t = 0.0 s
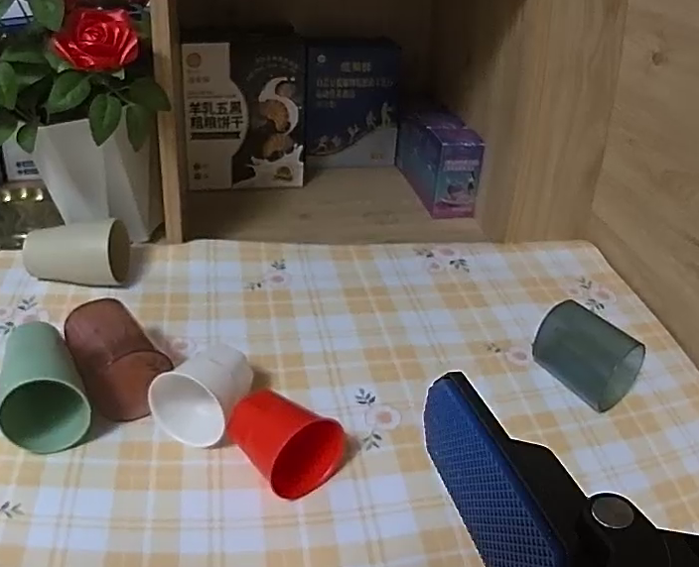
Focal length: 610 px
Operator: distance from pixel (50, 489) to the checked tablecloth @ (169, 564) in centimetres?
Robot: Just about 10.8cm.
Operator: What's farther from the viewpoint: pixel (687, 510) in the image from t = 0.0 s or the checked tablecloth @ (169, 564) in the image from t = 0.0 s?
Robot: Pixel (687, 510) in the image from t = 0.0 s is the more distant one.
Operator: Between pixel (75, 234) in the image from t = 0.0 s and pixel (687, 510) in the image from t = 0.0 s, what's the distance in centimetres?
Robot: About 61.6cm.
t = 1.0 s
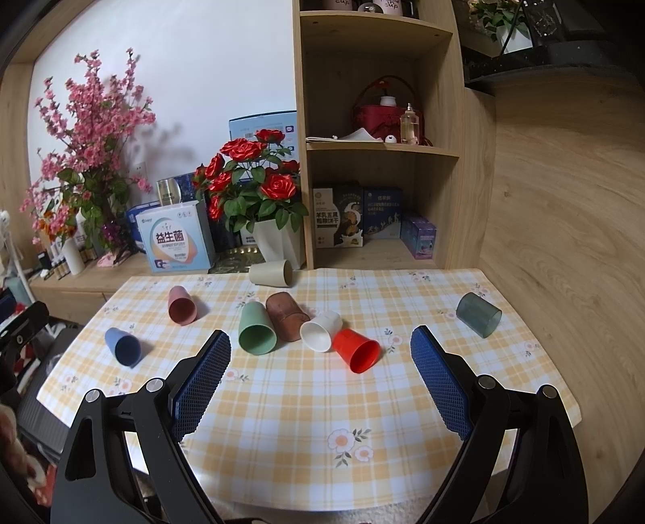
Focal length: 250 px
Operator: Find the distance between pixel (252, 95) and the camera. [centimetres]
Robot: 75.4cm, roughly.
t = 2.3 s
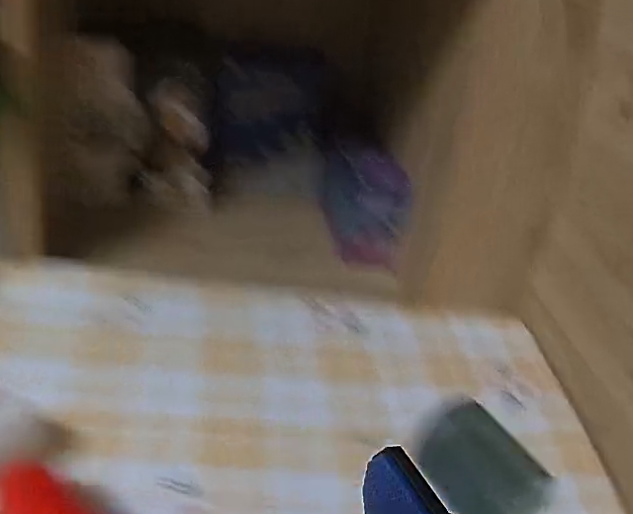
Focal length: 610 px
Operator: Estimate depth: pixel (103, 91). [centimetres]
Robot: Depth: 68.0cm.
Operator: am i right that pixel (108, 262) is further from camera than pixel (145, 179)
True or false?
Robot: false
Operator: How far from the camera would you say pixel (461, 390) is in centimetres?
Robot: Estimated at 53.2cm.
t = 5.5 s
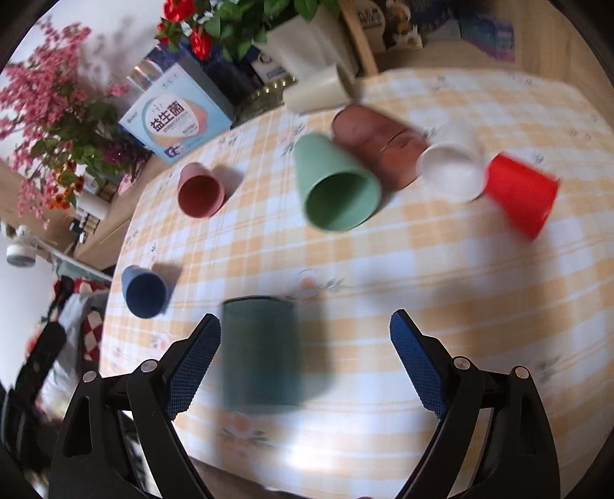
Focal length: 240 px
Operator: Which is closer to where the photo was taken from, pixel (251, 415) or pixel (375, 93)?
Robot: Pixel (251, 415).
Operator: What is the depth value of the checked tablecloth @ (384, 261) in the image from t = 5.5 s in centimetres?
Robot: Its depth is about 20.2cm.
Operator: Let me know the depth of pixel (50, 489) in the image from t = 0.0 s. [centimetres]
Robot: Roughly 38.4cm.
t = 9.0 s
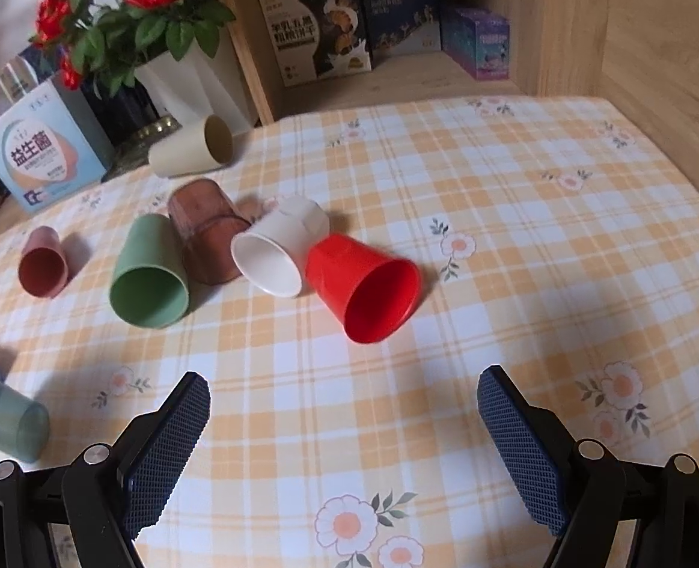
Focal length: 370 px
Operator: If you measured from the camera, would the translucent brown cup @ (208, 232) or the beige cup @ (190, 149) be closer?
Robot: The nearer one is the translucent brown cup.
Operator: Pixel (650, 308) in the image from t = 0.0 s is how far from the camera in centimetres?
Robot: It's about 65.5cm away.
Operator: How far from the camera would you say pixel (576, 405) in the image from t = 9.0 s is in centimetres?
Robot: 20.4cm.
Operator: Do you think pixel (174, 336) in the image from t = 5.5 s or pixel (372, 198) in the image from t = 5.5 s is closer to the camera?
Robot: That's pixel (372, 198) in the image from t = 5.5 s.
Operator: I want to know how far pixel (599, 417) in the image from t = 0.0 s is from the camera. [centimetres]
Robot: Estimated at 50.4cm.
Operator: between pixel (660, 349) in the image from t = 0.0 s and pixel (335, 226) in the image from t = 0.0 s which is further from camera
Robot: My answer is pixel (335, 226) in the image from t = 0.0 s.
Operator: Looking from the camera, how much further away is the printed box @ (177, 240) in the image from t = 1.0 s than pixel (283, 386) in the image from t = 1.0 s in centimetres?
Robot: The gap is 37.0cm.
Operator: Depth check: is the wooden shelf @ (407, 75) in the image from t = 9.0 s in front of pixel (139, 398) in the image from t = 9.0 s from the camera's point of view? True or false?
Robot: false
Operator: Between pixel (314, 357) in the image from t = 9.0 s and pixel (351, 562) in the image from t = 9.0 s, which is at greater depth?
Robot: That would be pixel (314, 357) in the image from t = 9.0 s.
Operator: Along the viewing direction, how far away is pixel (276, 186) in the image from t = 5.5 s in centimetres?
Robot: I'd say 30.1cm.
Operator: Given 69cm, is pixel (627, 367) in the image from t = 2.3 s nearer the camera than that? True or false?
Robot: true
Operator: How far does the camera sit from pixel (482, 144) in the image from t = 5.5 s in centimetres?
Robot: Around 19.6cm.
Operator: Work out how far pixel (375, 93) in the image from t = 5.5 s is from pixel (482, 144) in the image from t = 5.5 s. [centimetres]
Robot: Close to 19.6cm.
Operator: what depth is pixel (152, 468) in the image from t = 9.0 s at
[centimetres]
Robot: Its depth is about 7.1cm.
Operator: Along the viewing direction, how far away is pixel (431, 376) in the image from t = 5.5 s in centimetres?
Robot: Maybe 6.7cm.
